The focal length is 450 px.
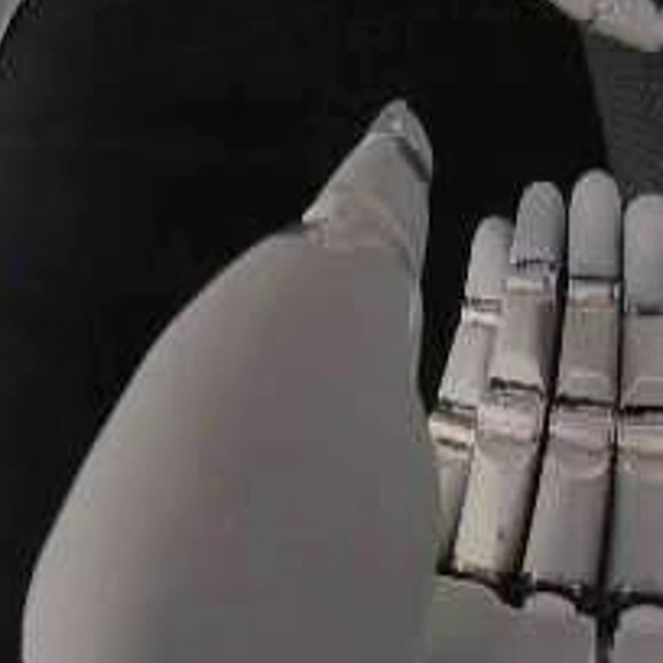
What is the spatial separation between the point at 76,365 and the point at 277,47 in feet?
2.232

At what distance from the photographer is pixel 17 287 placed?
0.898 meters

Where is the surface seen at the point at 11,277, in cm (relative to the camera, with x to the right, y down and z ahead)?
(-78.4, -9.7, 91.4)

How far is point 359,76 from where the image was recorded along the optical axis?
2.618 ft

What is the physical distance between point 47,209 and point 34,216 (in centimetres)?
4.9

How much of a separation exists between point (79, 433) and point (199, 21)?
0.830 meters

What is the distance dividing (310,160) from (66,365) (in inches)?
22.89

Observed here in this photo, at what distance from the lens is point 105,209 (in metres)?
0.883

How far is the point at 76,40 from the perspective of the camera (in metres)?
1.132

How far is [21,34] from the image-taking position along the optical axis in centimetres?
128.1

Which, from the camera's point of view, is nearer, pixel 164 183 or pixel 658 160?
pixel 658 160

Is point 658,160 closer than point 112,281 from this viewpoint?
Yes

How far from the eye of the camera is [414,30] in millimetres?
792

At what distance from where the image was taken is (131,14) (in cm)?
108.6

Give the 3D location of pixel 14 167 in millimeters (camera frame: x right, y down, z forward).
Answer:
(-906, -361, 1035)

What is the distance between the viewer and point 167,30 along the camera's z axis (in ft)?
3.333

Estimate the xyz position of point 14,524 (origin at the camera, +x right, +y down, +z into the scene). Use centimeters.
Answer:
(-64.5, 31.6, 73.3)

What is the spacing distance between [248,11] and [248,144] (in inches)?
13.83

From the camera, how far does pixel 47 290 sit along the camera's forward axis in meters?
0.868

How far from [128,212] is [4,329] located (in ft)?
1.284
